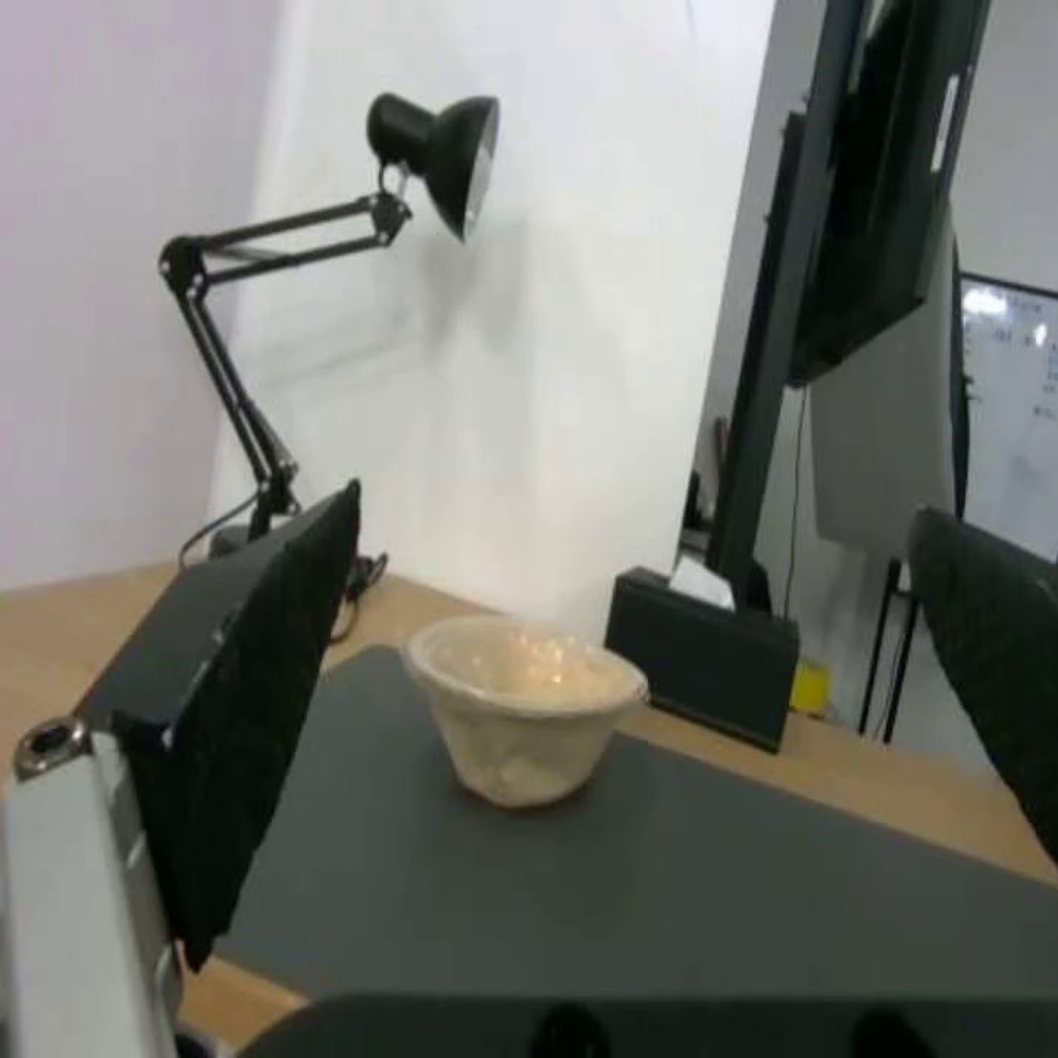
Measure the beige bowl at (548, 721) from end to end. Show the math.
True size ≈ 14.1 cm
Opposite edges: (501, 618), (578, 786)
Apparent size = sqrt((578 - 501)^2 + (786 - 618)^2) = 185 px
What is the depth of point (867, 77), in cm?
103.1
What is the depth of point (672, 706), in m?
0.759
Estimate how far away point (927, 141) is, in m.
0.837
